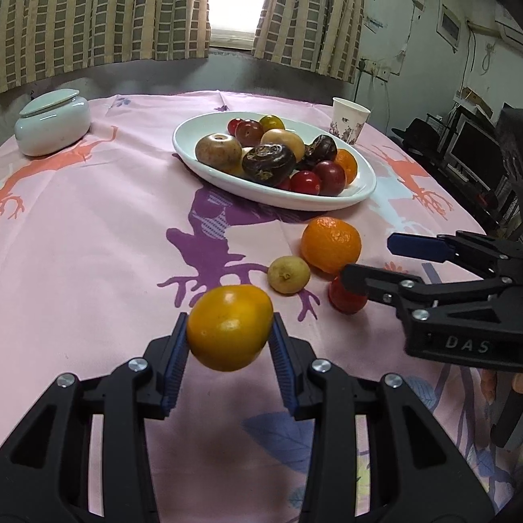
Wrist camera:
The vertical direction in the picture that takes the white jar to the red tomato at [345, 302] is down.
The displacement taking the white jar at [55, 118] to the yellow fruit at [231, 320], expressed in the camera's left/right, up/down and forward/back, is 25.5 cm right, 22.5 cm down and 16.0 cm back.
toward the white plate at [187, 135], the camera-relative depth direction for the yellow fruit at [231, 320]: farther
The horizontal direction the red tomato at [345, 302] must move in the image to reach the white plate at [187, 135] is left.
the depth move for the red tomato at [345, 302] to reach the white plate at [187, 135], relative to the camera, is farther
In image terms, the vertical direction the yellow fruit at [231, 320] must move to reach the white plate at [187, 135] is up.
